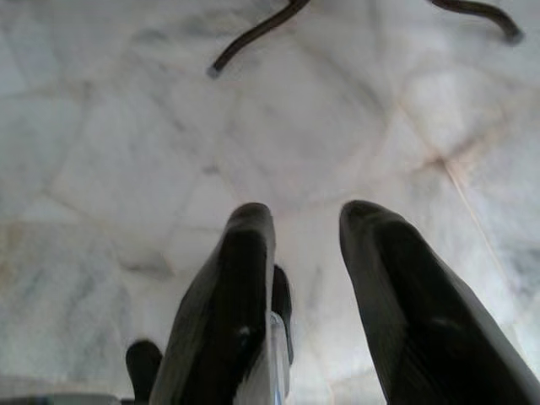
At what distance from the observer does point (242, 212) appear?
91 mm

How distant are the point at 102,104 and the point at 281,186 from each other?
1.652 ft

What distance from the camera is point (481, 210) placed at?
25.60 inches

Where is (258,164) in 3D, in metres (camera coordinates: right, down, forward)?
(-0.026, -0.079, 0.729)

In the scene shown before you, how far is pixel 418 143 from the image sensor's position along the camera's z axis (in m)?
0.69

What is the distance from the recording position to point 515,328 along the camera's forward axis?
0.60 metres

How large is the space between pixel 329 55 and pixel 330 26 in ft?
0.28

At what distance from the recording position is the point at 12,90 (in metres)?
0.87

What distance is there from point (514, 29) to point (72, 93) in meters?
1.00

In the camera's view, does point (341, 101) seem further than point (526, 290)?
Yes

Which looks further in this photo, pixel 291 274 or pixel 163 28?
pixel 163 28

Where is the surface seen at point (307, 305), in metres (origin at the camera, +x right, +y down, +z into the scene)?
(0.071, 0.202, 0.657)

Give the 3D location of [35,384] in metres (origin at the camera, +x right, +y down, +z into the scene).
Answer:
(-0.488, 0.378, 0.705)

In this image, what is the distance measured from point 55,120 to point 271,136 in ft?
1.82

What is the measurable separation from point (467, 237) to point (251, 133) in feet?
1.59

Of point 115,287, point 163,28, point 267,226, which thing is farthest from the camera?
point 163,28

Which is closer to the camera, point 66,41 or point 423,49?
point 423,49

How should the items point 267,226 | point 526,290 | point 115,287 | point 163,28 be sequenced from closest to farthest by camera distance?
1. point 267,226
2. point 526,290
3. point 115,287
4. point 163,28

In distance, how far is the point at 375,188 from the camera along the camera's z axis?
0.68 metres

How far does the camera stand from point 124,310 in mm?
706

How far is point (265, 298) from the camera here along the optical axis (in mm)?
65

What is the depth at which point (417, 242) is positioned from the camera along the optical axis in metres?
0.07

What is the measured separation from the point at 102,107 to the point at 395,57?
70.5cm
